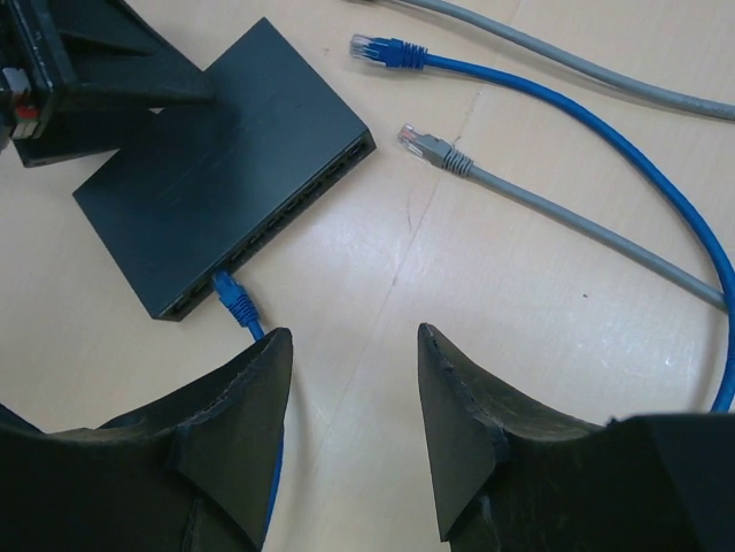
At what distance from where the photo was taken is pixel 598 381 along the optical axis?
0.222 meters

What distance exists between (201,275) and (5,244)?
16.9 centimetres

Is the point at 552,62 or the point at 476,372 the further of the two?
the point at 552,62

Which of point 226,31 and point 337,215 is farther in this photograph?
point 226,31

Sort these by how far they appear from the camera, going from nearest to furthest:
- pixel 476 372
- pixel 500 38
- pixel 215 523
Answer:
pixel 215 523, pixel 476 372, pixel 500 38

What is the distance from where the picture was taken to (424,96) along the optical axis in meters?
0.266

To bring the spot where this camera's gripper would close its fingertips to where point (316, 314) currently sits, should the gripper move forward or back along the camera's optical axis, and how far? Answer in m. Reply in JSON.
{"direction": "forward", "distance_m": 0.106}

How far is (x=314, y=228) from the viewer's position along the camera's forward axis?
265mm

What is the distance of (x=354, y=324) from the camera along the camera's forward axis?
0.822ft

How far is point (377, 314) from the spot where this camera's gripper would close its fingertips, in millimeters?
100

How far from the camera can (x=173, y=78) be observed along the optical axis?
225 mm

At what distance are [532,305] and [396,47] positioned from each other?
6.31 inches

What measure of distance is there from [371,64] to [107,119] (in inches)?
6.30

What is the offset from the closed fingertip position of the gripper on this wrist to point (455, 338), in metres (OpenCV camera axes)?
(0.050, 0.012, 0.090)

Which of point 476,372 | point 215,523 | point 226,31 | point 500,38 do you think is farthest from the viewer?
point 226,31

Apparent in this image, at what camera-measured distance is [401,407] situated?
9.37 inches

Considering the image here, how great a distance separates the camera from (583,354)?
0.225 meters

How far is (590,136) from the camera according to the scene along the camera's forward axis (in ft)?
0.798

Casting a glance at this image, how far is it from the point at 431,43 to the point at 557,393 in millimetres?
212

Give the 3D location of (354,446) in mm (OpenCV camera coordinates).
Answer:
(-8, 88, 239)

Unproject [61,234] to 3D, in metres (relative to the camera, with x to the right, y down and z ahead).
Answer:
(-0.205, -0.030, 0.299)

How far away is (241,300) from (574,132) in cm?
20.4

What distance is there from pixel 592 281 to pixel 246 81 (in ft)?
0.726

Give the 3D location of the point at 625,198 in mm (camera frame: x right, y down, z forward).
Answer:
(133, -42, 234)

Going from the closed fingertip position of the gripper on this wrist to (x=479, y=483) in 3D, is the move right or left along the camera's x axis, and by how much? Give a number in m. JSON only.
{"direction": "right", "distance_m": 0.022}

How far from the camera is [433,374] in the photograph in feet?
0.375

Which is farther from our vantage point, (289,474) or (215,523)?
(289,474)
